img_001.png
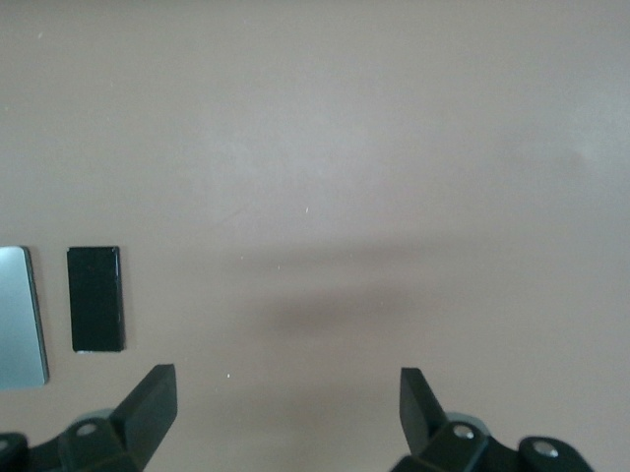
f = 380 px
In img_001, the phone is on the left.
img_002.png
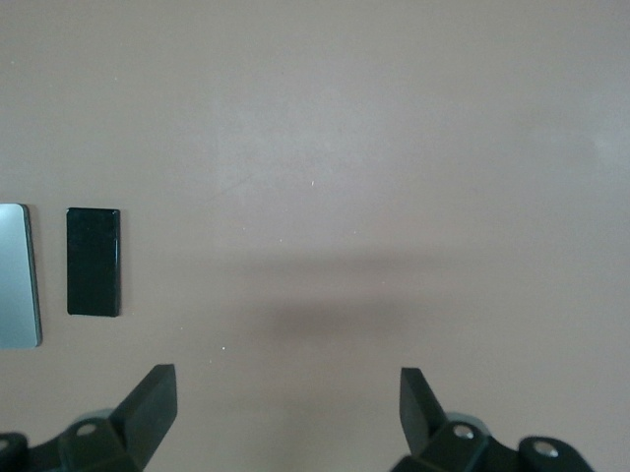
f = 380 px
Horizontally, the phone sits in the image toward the left.
